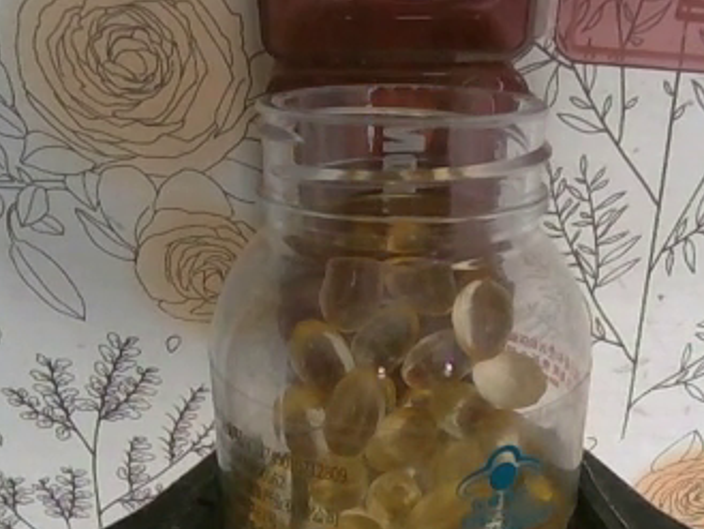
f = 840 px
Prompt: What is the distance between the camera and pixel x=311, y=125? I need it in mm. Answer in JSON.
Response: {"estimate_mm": 99}

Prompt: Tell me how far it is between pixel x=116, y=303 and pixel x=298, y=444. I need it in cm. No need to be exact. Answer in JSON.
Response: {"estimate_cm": 8}

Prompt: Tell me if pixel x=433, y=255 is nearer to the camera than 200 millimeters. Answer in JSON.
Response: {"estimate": true}

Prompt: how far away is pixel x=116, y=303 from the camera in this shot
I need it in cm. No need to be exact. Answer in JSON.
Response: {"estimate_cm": 17}

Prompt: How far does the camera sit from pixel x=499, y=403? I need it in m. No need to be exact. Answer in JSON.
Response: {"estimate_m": 0.10}

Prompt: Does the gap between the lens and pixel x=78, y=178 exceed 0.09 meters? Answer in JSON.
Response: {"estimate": true}

